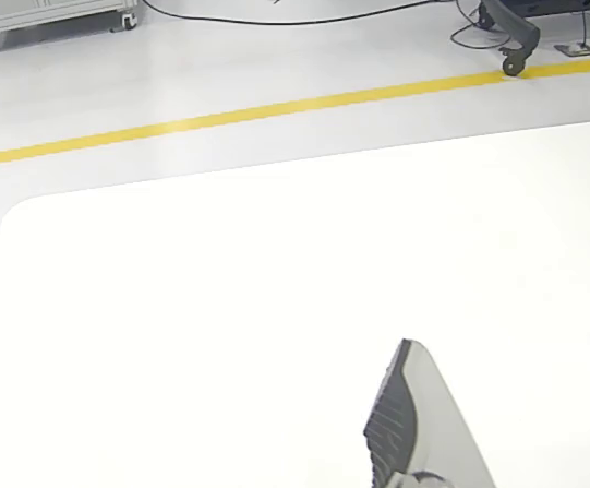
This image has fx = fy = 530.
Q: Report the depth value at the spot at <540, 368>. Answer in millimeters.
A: About 322 millimeters.
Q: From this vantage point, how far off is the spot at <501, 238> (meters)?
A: About 0.407 meters.
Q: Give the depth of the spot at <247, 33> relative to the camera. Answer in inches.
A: About 105.1 inches.
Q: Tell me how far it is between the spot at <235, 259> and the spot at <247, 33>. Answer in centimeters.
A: About 251.0 centimeters.
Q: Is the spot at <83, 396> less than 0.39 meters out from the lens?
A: Yep.
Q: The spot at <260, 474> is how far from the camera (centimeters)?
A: About 25.7 centimeters.
